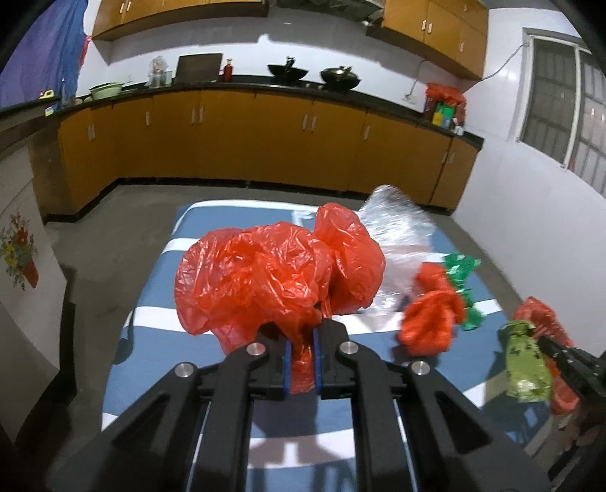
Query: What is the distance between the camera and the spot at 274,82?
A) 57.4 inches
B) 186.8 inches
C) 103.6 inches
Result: A
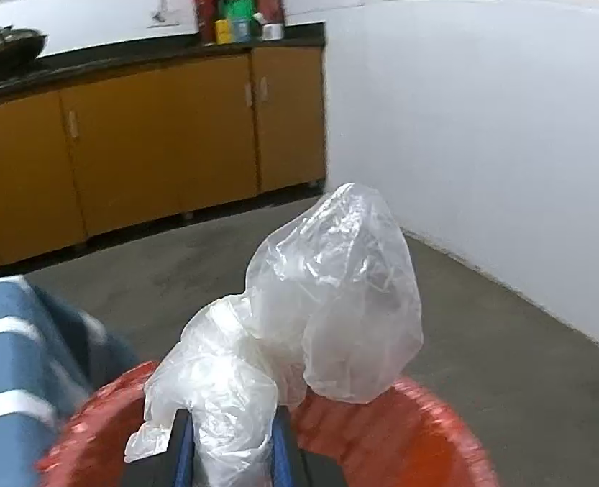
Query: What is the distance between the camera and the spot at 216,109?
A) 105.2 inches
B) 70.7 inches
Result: B
